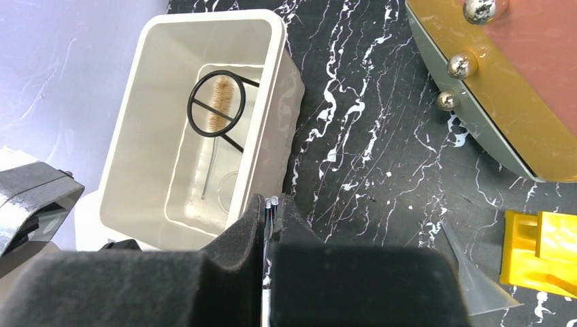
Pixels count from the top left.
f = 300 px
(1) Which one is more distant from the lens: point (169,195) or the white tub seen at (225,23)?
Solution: Point (169,195).
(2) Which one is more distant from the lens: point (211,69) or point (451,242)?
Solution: Point (211,69).
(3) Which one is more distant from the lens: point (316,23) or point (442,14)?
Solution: Point (316,23).
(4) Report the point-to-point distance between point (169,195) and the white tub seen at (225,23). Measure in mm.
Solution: Roughly 270 millimeters.
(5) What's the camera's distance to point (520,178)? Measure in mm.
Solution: Roughly 323 millimeters.
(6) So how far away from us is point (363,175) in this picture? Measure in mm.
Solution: Roughly 392 millimeters.
